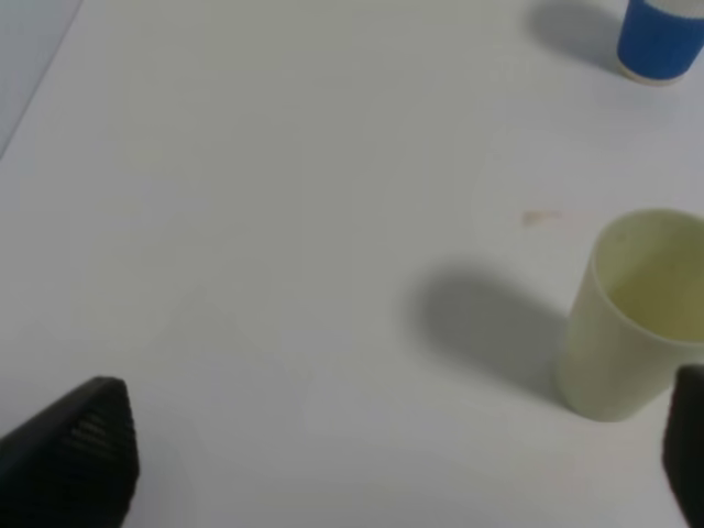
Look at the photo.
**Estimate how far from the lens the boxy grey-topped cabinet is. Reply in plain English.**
I can't spot any boxy grey-topped cabinet.

**Where in the image can you see the small stain?**
(538, 218)

**please estimate depth for the blue cup
Reply in plain English.**
Approximately 503 millimeters.

**Tell me the distance between point (132, 220) and point (22, 136). Reply in plain English.**
I get 127 millimeters.

